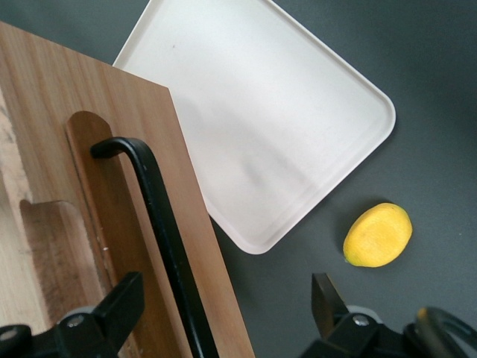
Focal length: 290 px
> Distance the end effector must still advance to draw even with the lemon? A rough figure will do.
Approx. 0.16 m.
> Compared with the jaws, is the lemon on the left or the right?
Right.
